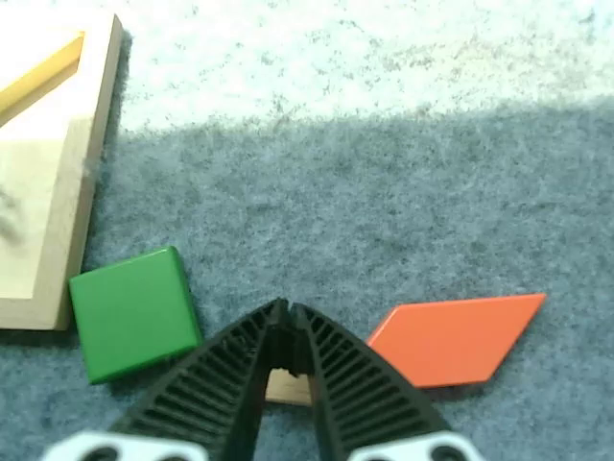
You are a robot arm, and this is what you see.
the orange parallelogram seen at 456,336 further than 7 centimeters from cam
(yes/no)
Yes

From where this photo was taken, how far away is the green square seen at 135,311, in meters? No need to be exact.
0.14

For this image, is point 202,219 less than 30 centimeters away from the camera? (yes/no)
Yes

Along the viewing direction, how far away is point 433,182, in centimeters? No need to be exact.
16

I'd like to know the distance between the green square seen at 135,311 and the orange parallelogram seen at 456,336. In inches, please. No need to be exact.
4

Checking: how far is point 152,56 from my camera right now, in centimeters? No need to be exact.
17

